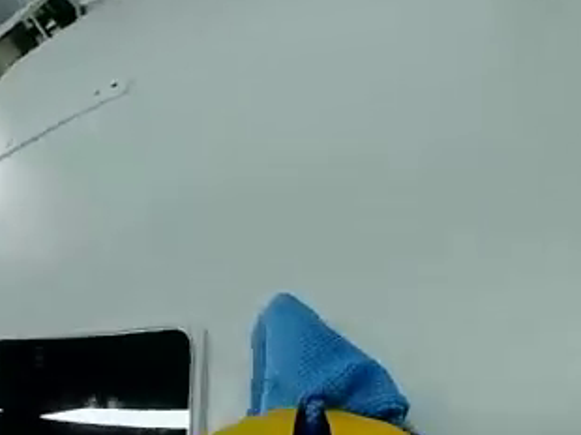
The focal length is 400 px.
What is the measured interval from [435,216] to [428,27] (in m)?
0.222

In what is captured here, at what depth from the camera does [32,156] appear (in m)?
0.445

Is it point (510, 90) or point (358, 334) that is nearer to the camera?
point (358, 334)

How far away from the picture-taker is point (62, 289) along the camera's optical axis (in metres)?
0.274

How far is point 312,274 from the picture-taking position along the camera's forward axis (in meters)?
0.216

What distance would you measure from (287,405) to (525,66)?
307 mm

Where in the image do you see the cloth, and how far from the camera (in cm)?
(310, 370), 10.8 cm

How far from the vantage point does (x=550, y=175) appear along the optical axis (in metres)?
0.203

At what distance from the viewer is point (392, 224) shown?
0.219 m

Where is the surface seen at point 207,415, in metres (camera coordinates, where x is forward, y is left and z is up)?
(0.184, 0.044, -0.102)

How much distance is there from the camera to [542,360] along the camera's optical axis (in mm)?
149

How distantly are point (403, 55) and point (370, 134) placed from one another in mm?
104

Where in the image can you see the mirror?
(81, 407)

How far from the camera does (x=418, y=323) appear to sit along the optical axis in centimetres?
18.1

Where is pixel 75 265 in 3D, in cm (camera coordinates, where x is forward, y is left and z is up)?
(28.5, 17.4, -3.7)

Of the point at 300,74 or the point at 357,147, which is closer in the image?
the point at 357,147

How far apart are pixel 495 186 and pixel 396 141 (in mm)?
74

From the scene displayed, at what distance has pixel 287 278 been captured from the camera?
0.219 m

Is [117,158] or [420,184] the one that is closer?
[420,184]
